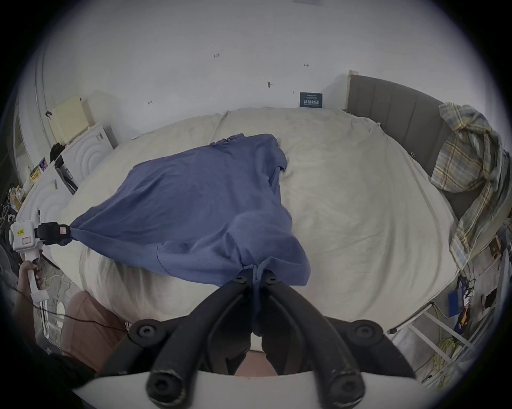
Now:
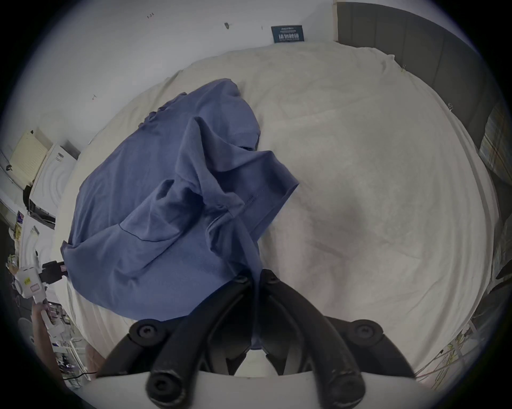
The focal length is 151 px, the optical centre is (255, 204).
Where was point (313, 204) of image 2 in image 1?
[306, 192]
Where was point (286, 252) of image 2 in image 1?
[294, 205]
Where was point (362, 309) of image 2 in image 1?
[328, 232]
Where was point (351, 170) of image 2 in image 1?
[324, 184]
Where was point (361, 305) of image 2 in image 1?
[327, 230]
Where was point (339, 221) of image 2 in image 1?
[316, 199]
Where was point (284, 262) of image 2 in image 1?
[293, 209]
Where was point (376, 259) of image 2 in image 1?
[333, 214]
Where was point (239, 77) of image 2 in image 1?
[276, 134]
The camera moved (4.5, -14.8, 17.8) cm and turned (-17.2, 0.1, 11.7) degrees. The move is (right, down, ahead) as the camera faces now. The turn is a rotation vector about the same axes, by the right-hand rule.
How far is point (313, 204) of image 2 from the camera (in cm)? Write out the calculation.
Match in image 1: (306, 192)
Lens distortion: small
Corrected for the turn = (306, 192) rotated by (17.2, -0.1, -11.7) degrees = (301, 133)
Shift in y = 133 - 204 = -71 px
Pixels from centre = 133 - 204 = -71 px
Depth = (focal length · move down - pixels from centre · move ahead) / shift = (151 · (-14.8) - (-71) · 17.8) / (-71) = (-2234.8 - (-1263.8)) / (-71) = -971 / (-71) = 13.7 cm
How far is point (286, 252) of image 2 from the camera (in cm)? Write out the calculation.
Match in image 1: (294, 205)
Lens distortion: small
Corrected for the turn = (294, 205) rotated by (17.2, -0.1, -11.7) degrees = (290, 150)
Shift in y = 150 - 252 = -102 px
Pixels from centre = 150 - 204 = -54 px
Depth = (focal length · move down - pixels from centre · move ahead) / shift = (151 · (-14.8) - (-54) · 17.8) / (-102) = (-2234.8 - (-961.2)) / (-102) = -1273.6 / (-102) = 12.5 cm
